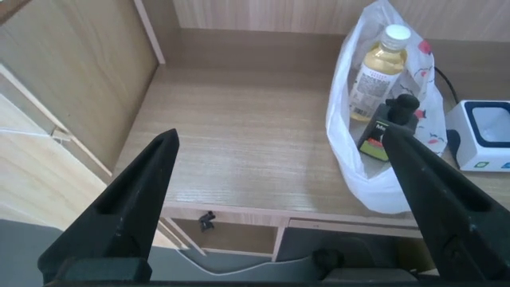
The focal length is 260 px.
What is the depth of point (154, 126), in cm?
52.0
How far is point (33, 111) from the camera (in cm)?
34.7
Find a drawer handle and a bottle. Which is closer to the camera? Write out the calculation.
Drawer handle: pixel (205, 224), depth ≈ 48.5 cm
Bottle: pixel (383, 63), depth ≈ 41.1 cm
Depths: 41.1 < 48.5
Closer: bottle
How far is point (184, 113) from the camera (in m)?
0.537
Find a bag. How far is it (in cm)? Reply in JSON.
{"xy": [376, 190], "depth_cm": 35.9}
